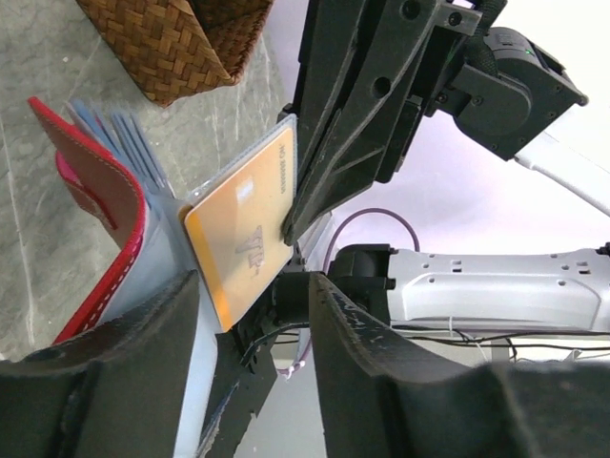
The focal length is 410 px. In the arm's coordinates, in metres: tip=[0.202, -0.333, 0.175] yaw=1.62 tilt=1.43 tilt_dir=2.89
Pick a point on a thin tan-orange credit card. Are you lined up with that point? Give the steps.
Thin tan-orange credit card: at (233, 223)
Spot straight below the gripper: (219, 283)
Error right in the picture ≈ -0.011 m (measured parallel to the ground, though from here the point appears right of the landing spot)
Error up in the picture ≈ 0.018 m
Picture right, in the arm's axes = (cos(yaw), sin(yaw)) = (cos(1.62), sin(1.62)) = (-0.049, 0.999)
Picture up, in the arm's axes = (-sin(yaw), cos(yaw)) = (-0.999, -0.049)
Move = error right × picture right + error up × picture up = -0.011 × (-0.049, 0.999) + 0.018 × (-0.999, -0.049) = (-0.017, -0.012) m
New position = tip + move = (0.202, -0.333) + (-0.017, -0.012) = (0.185, -0.345) m
Length of the move = √((-0.017)² + (-0.012)²) = 0.021 m
Lined up (within 0.02 m)? 0.021 ≥ 0.02, so no
